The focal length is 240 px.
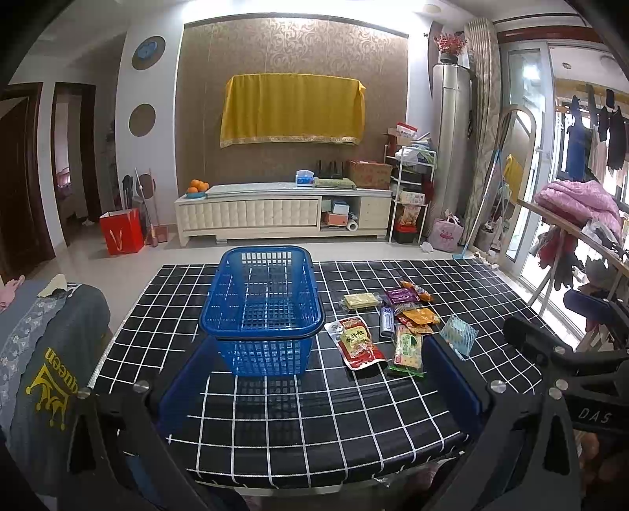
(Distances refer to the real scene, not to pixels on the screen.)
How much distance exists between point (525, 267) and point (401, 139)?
1.533 metres

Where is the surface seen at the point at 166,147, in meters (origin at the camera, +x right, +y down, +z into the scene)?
(-1.321, -1.007, 1.622)

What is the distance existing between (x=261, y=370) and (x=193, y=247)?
5.449 ft

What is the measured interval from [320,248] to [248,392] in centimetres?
150.8

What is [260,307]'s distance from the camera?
21.03 inches

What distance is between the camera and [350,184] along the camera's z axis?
177.4 centimetres

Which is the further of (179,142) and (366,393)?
(179,142)

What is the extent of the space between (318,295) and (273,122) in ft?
5.831

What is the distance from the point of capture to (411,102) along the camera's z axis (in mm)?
1756

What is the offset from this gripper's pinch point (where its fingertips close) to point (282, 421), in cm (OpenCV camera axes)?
(-5.3, 19.9, 16.7)

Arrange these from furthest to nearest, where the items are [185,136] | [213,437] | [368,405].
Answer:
1. [185,136]
2. [368,405]
3. [213,437]

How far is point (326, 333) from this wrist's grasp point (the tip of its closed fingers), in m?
0.359

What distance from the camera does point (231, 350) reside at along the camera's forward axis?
1.033ft

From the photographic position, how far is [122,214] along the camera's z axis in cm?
141.8

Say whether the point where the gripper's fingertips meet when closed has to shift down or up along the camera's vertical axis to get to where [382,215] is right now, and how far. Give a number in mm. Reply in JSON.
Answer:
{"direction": "up", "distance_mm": 429}

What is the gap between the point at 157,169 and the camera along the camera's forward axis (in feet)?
5.520

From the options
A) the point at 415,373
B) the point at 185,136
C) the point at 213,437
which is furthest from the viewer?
the point at 185,136

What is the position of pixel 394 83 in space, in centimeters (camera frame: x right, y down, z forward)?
(69.8, -163.5, 165.4)

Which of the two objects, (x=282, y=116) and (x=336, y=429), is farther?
(x=282, y=116)

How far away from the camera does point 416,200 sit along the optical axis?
181.5cm

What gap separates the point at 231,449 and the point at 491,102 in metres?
2.520

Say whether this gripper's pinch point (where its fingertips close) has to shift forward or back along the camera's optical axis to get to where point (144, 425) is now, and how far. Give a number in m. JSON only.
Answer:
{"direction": "back", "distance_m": 0.084}

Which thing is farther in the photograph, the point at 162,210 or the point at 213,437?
the point at 162,210

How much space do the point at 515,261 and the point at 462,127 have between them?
124.1 centimetres

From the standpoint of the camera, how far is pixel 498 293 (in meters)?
0.608

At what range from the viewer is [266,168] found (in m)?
1.904

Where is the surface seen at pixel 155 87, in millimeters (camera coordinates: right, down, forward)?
(-1420, -1546, 1311)
